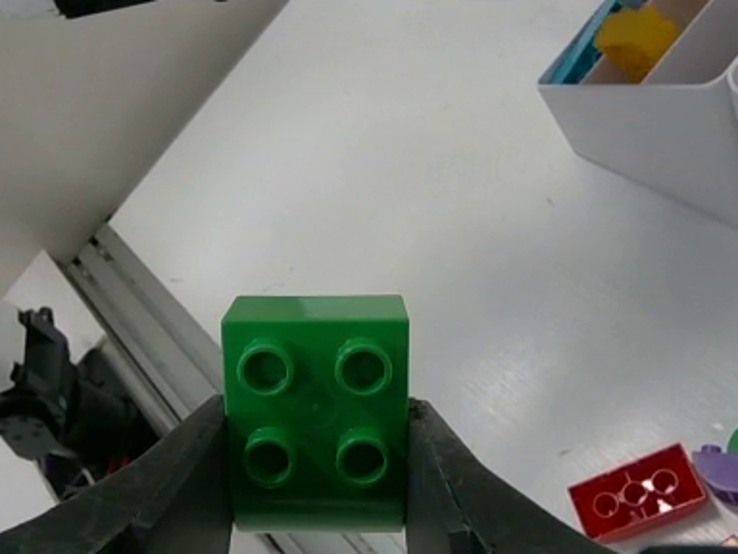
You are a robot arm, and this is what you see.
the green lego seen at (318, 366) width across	31 mm.
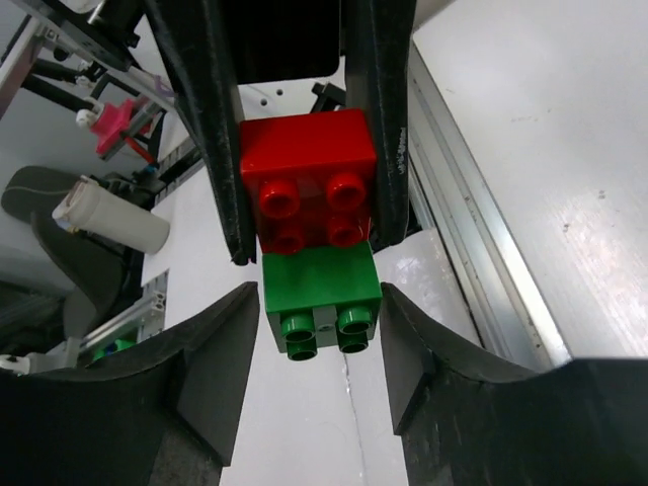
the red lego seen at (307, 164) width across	31 mm.
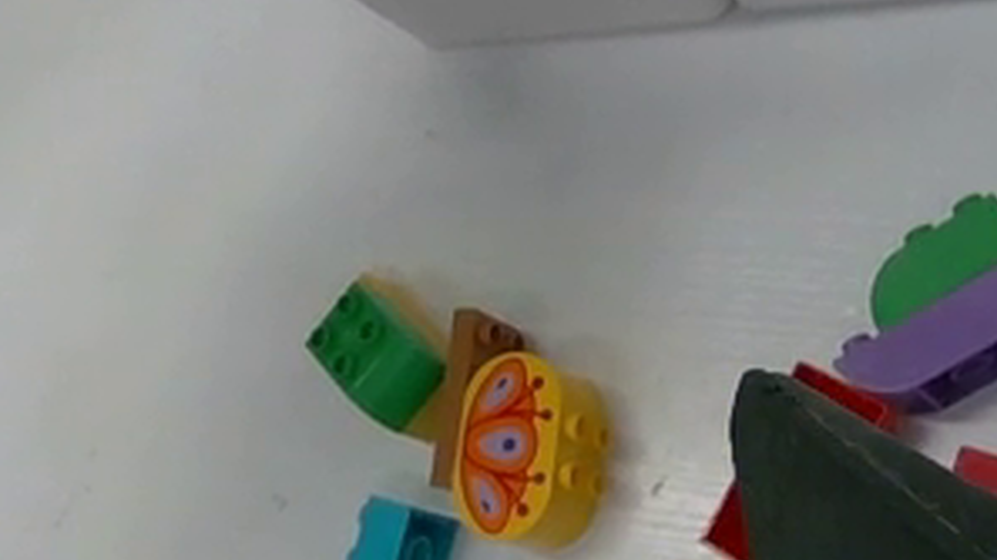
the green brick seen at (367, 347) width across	33 mm.
